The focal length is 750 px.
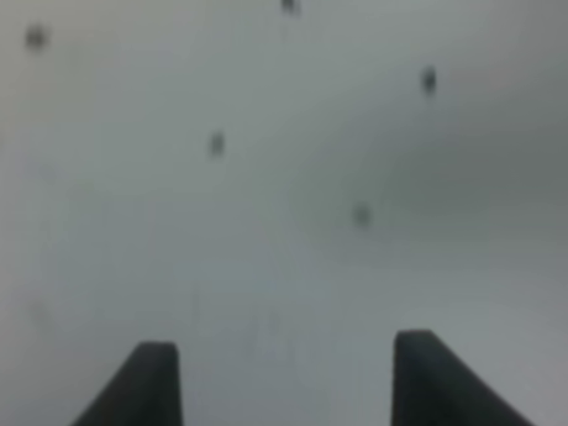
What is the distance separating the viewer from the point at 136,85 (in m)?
0.31

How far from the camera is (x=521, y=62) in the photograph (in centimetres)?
33.3

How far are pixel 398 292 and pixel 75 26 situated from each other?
17.6 centimetres

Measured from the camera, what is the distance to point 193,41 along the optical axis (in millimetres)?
316

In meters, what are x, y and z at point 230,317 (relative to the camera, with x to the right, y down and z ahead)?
(-0.023, 0.044, 0.317)

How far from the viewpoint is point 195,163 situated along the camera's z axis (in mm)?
315

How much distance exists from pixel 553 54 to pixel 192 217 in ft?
0.57

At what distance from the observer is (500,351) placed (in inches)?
12.99

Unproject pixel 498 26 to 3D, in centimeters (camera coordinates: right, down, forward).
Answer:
(9.3, -8.2, 33.2)

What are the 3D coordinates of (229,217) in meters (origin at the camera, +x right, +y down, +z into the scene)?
(-0.023, 0.002, 0.317)

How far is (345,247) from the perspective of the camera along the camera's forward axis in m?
0.32

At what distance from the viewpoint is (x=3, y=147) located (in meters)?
0.31

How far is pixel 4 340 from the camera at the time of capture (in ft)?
1.00

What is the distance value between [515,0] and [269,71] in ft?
0.37

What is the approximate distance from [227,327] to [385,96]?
0.12m

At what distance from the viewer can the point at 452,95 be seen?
32.9 cm

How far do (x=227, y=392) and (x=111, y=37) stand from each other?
0.16 m

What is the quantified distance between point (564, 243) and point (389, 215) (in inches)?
3.06
